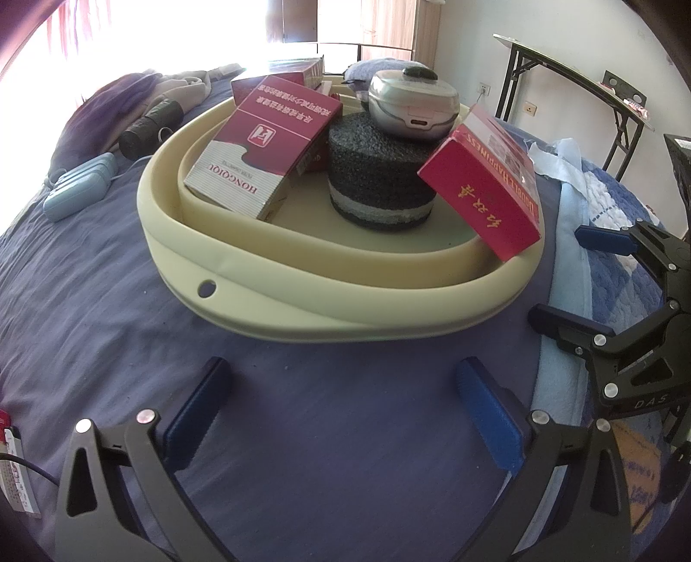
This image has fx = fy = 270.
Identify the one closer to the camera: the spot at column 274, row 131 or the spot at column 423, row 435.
Closer: the spot at column 423, row 435
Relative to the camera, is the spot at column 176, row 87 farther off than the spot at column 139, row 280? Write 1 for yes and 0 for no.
1
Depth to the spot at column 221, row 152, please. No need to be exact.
About 5 inches.
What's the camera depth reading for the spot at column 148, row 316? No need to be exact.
5 inches or so.
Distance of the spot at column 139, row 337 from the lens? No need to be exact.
4 inches.
